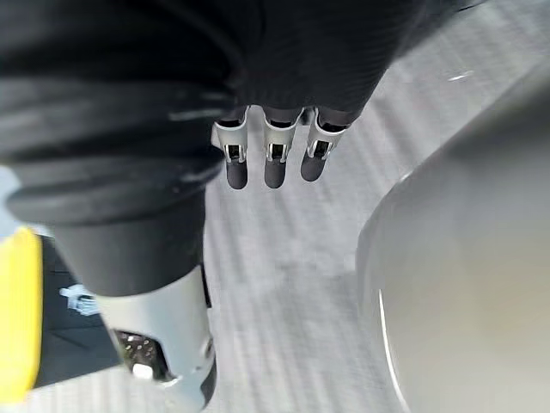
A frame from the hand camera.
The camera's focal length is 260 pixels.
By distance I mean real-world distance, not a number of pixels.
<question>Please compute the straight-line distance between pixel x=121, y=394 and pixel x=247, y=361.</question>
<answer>~53.2 cm</answer>
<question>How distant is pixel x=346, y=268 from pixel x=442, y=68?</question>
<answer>~48.9 cm</answer>
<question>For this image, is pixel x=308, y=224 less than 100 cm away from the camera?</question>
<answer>Yes</answer>
